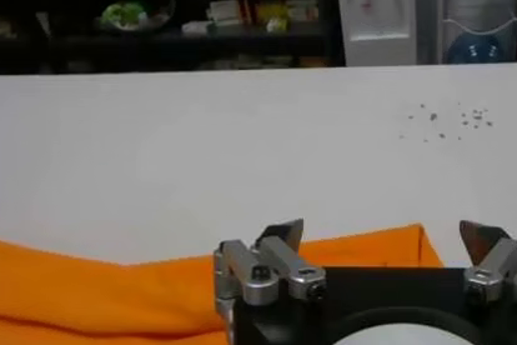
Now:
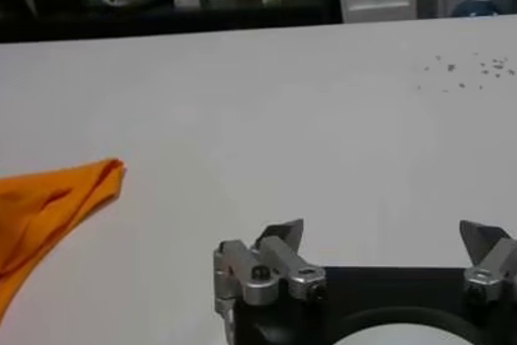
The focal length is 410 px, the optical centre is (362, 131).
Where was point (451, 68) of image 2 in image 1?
[434, 117]
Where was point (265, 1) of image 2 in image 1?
[269, 30]
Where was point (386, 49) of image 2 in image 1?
[376, 95]
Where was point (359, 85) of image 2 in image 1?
[347, 132]
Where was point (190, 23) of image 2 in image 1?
[196, 48]
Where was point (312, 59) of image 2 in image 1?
[306, 103]
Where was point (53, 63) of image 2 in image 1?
[61, 97]
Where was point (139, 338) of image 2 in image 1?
out of view
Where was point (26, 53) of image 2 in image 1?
[37, 86]
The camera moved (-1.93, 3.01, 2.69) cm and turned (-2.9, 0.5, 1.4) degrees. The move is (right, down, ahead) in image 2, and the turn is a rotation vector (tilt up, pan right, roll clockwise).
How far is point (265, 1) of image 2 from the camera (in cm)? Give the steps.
Match in image 1: (269, 30)
Lens distortion: small
With the camera's turn undone = (269, 30) rotated by (2.9, -0.5, -1.4) degrees = (261, 10)
Parallax in y = 10 - 1 = 9 px, too small to triangulate
Depth ≈ 175.7 cm
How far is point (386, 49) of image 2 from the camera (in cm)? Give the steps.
Match in image 1: (376, 95)
Lens distortion: small
With the camera's turn undone = (376, 95) rotated by (2.9, -0.5, -1.4) degrees = (371, 74)
Parallax in y = 74 - 49 = 25 px
Pixels from centre = 74 - 131 = -57 px
Depth = (focal length × move down - pixels from centre × move ahead) / parallax = (410 × 3.01 - (-57) × 2.69) / 25 = (1234.1 - (-153.33)) / 25 = 1387.43 / 25 = 55.5 cm
